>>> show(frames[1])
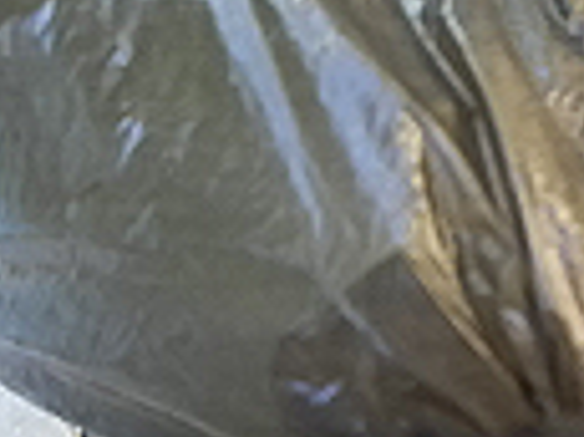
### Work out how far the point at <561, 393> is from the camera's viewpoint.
4.5 inches

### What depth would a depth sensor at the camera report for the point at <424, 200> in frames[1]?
4.6 inches

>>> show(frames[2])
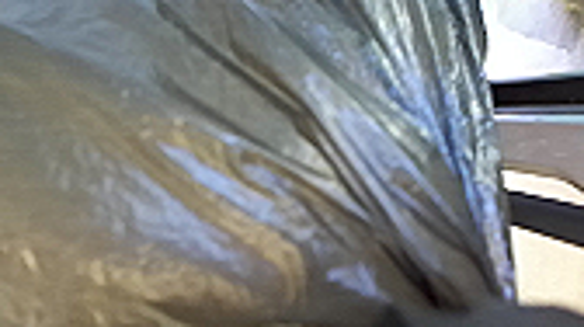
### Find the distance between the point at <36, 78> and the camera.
4.0 inches

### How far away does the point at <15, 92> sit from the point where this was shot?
3.9 inches

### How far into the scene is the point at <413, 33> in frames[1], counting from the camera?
5.0 inches

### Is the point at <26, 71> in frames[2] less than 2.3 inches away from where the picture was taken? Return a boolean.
false

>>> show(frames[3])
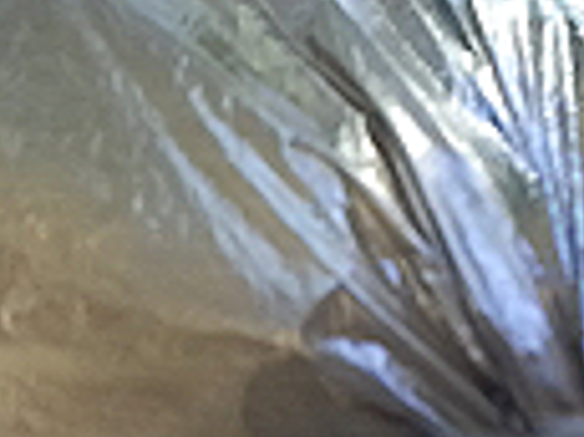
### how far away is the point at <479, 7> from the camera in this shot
5.5 inches

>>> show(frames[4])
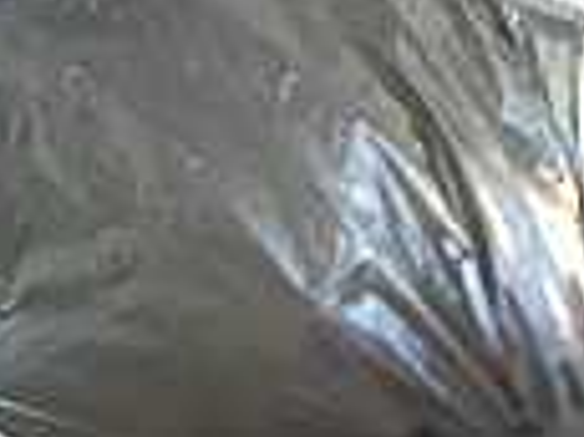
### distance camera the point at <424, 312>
4.7 inches

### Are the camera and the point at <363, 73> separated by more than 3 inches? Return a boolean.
true

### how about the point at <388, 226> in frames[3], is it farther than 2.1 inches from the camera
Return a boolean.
true

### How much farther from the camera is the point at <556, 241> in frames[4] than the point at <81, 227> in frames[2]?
1.0 inches

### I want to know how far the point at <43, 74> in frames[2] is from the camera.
4.1 inches

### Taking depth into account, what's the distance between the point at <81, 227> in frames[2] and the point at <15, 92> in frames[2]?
1.9 inches

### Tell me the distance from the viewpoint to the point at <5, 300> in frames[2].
3.5 inches

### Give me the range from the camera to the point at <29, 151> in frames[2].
3.8 inches

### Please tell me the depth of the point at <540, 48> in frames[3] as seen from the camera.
5.6 inches

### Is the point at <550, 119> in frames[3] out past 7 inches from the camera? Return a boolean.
false

